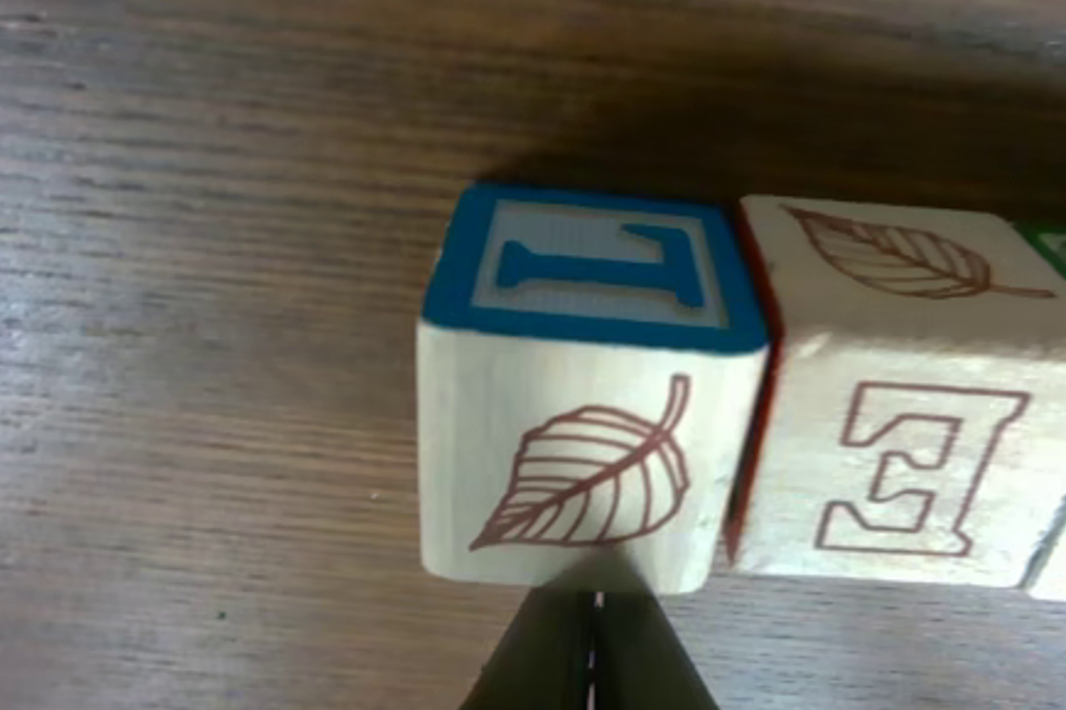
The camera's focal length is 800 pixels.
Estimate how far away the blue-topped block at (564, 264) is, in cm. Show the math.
Physical size ≈ 3.0 cm
Edge pixels: (442, 255), (751, 280)
Apparent size = √((751 − 442)² + (280 − 255)²) = 310 px
Depth = focal length × physical size ÷ apparent size = 800 × 3.0 ÷ 310 = 7.7 cm
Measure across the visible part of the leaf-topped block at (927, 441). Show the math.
Physical size ≈ 4.0 cm
Edge pixels: (919, 581), (941, 211)
Apparent size = √((941 − 919)² + (581 − 211)²) = 371 px
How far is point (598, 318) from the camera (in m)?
0.07
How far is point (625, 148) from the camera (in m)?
0.09
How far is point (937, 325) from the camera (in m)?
0.07
